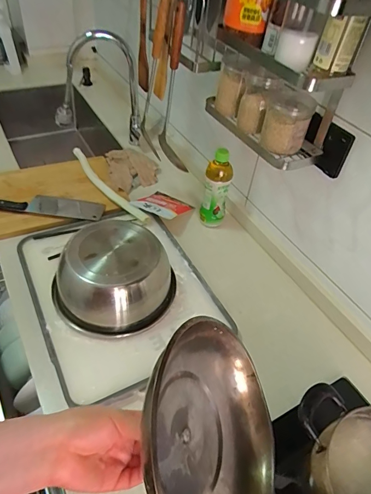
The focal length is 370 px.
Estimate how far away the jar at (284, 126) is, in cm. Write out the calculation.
Edges: (298, 91), (275, 154)
Real size: about 12.3 cm
Size in the image = sqrt((298 - 275)^2 + (154 - 91)^2) = 67 px
Depth = focal length * real size / size in the image = 370 * 12.3 / 67 = 67.9 cm
